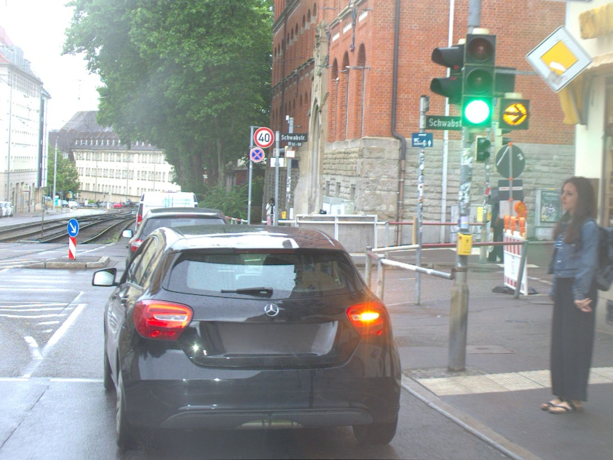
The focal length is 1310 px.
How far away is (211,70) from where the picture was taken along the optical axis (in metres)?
59.7

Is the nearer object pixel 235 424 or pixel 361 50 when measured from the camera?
pixel 235 424

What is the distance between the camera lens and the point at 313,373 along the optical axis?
757 centimetres

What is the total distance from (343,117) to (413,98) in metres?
10.1

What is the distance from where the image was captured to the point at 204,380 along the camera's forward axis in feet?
24.4

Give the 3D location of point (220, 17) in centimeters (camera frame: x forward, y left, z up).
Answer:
(6518, 427, 1048)

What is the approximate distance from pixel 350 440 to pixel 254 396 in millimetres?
620

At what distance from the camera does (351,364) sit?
301 inches

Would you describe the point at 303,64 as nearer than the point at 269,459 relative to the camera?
No

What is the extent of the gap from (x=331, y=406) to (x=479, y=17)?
3150cm

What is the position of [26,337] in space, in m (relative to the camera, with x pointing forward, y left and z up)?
(15.09, 3.22, -1.22)

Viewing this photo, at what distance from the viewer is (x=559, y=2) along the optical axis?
451 inches

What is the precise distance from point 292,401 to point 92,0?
61.4 m

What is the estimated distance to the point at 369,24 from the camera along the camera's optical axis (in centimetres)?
4100

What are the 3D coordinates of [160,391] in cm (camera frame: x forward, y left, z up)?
(751, 84, -92)

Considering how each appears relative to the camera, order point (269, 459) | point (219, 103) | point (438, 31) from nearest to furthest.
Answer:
point (269, 459)
point (438, 31)
point (219, 103)

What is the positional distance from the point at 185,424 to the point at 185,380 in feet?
0.81

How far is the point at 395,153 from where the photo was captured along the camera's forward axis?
37.7 metres

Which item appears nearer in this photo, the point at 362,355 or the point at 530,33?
the point at 362,355

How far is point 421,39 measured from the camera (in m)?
37.7

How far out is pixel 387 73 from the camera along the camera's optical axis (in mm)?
37758

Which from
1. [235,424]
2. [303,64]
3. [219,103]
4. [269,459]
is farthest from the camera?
[303,64]

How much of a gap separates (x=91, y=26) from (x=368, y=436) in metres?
59.9
